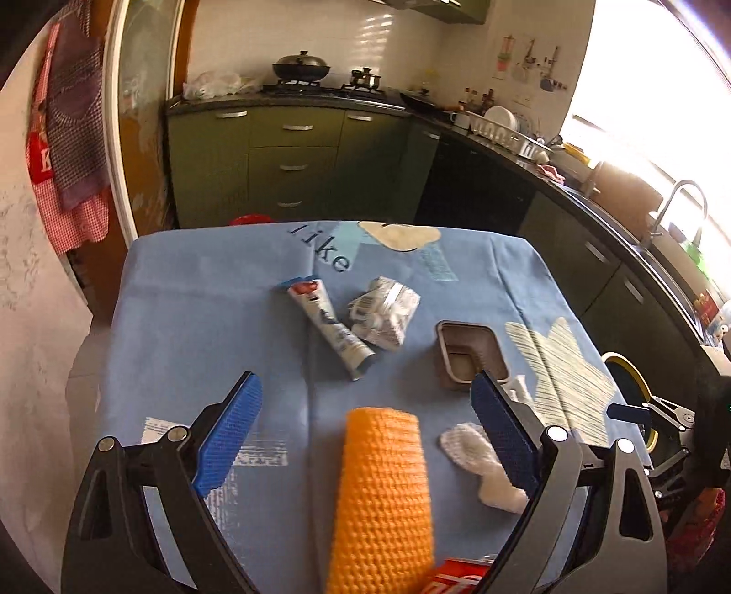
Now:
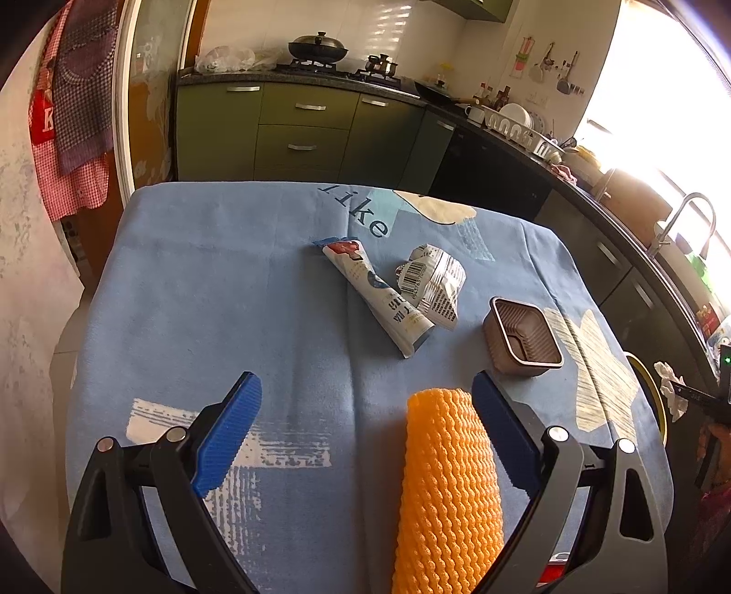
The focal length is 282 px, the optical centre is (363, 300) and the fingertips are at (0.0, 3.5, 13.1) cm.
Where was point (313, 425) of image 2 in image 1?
[275, 434]
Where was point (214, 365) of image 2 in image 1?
[201, 390]
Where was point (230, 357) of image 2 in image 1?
[214, 383]
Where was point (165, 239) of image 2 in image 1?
[160, 288]
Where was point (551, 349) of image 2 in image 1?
[499, 365]
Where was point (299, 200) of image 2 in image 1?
[270, 244]
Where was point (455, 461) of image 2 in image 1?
[379, 466]
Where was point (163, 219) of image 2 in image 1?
[158, 270]
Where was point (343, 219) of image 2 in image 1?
[308, 258]
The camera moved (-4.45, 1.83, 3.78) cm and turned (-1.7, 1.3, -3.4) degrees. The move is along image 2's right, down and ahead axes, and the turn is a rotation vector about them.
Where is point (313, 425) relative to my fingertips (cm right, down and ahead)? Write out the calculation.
Same point in image 1: (275, 434)
Lens distortion: too large to triangulate
Depth by eye ~ 14.1 cm
Right of the camera ~ -2.7 cm
Down from the camera ~ 6.8 cm
Offset = (right, down, depth) - fingertips = (-2.7, 6.8, 14.1) - (0.0, 3.5, 13.1) = (-2.7, 3.3, 1.0) cm
Between the fingers? no
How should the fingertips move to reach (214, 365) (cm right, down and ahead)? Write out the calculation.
Same point in image 1: (201, 390)
Lens distortion: too large to triangulate
Depth by eye ~ 14.6 cm
Right of the camera ~ -8.7 cm
Down from the camera ~ 3.8 cm
Offset = (right, down, depth) - fingertips = (-8.7, 3.8, 14.6) - (0.0, 3.5, 13.1) = (-8.7, 0.3, 1.5) cm
Between the fingers? no
